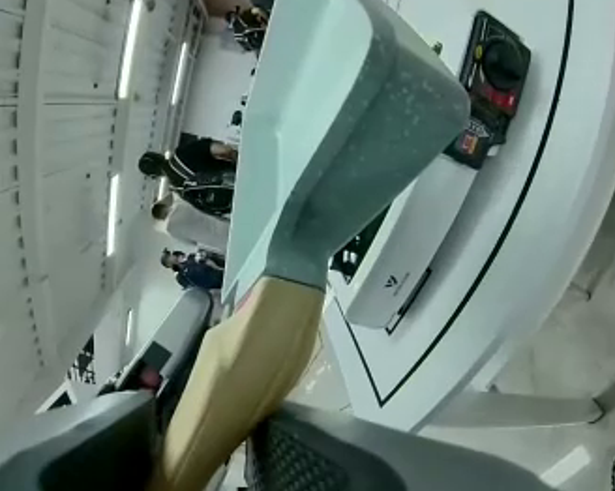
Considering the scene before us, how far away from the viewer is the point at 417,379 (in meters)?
0.311

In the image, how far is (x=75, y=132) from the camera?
237.3cm

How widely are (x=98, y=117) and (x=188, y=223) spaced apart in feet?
6.455

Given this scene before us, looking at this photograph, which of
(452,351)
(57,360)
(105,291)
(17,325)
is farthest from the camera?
(105,291)

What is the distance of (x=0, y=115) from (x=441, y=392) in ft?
9.237

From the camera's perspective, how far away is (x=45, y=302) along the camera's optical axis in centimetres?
219.9

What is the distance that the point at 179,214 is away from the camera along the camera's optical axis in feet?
9.103

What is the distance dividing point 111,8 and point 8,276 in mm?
3316

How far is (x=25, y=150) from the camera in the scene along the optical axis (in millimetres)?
1535

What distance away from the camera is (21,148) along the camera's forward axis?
151.3cm

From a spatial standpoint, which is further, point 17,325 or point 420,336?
point 17,325

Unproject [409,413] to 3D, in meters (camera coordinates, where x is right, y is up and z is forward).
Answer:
(0.124, -0.181, 0.300)

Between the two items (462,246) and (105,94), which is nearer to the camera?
(462,246)

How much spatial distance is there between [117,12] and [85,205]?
2.613 m

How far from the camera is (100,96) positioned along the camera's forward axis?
8.806 feet

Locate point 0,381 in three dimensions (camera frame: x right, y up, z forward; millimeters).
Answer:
(-3110, -1488, 1621)

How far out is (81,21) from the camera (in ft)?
6.016

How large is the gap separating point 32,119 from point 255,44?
273.5 cm

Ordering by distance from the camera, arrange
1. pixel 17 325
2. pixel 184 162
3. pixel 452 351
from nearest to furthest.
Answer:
pixel 452 351 < pixel 184 162 < pixel 17 325

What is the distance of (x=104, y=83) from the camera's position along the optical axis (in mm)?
2671

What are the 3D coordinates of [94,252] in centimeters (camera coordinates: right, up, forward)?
(-329.7, -6.8, 360.0)

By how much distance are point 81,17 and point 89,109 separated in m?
1.085

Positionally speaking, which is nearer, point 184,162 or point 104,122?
point 184,162
